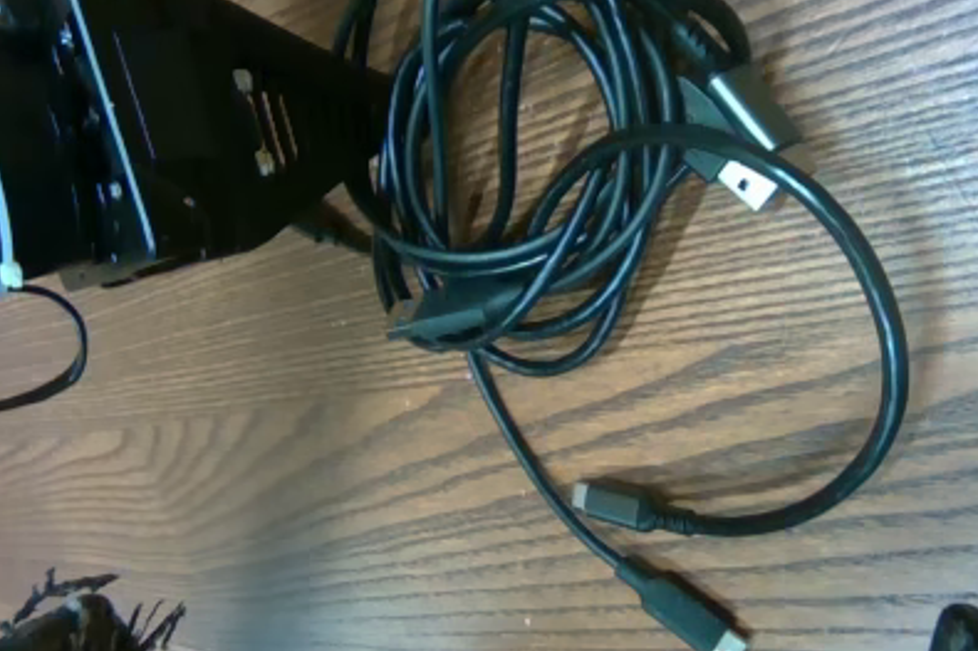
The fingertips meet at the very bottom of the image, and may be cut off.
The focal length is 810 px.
**What is the fingertip distance to the small plug at pixel (x=682, y=610)?
A. 14 centimeters B. 27 centimeters**
A.

